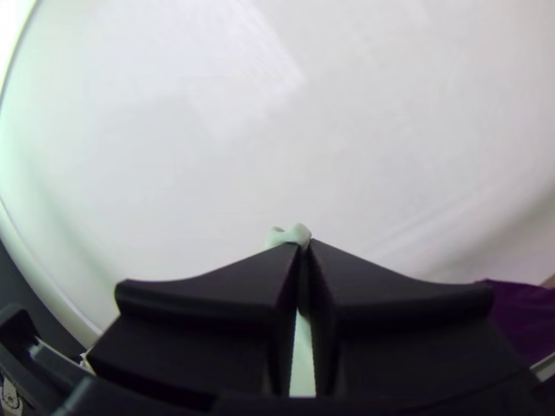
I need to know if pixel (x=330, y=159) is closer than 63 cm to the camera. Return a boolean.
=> True
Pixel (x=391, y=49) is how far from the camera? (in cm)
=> 29.5 cm
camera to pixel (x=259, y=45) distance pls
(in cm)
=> 32.4 cm
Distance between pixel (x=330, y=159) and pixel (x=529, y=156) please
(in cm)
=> 38.7 cm
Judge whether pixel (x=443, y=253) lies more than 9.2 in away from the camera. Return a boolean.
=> True
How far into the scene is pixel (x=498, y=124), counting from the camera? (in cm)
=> 30.4 cm
